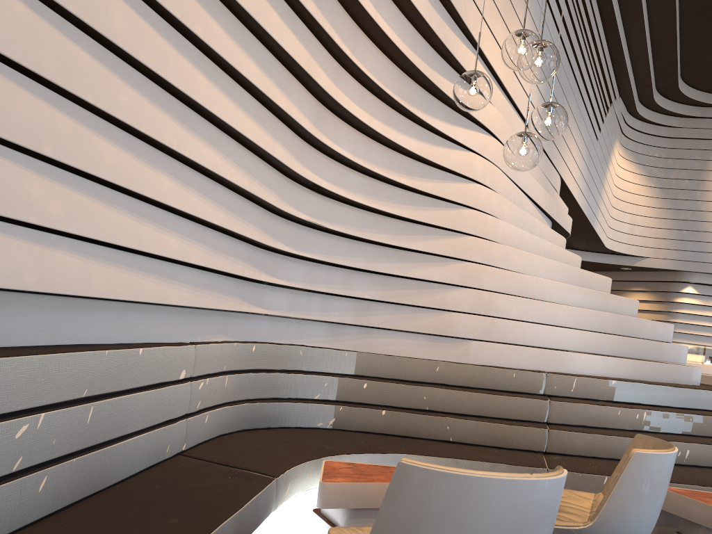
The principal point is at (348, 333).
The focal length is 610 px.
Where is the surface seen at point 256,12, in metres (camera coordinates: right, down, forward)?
(-0.34, -1.18, 2.24)

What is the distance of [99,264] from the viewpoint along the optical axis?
6.53 feet

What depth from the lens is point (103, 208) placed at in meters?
1.92

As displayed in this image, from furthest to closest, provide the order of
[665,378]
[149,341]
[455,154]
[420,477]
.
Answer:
[665,378] > [455,154] > [149,341] > [420,477]

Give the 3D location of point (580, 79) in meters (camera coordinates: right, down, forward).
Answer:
(2.54, -2.78, 6.72)

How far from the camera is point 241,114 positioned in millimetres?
2447

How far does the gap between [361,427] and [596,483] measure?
1.50m

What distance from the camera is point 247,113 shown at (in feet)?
8.16

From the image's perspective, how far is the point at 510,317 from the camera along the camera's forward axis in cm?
451

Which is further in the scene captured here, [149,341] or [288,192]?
[288,192]

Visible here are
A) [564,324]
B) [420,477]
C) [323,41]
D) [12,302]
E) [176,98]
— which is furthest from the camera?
[564,324]

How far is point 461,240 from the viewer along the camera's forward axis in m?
4.22

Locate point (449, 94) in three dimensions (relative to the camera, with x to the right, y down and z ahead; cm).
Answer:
(61, -144, 370)

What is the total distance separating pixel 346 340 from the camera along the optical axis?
4133 mm

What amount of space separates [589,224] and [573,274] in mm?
4024

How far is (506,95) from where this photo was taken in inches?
178

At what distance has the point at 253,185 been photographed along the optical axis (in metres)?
2.76

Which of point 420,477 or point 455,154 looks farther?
point 455,154

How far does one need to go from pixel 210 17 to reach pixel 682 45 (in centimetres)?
947

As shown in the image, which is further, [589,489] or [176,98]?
[589,489]

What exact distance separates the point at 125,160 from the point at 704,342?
12.2m

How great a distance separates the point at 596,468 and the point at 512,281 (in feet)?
4.73

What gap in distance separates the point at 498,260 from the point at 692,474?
6.33ft
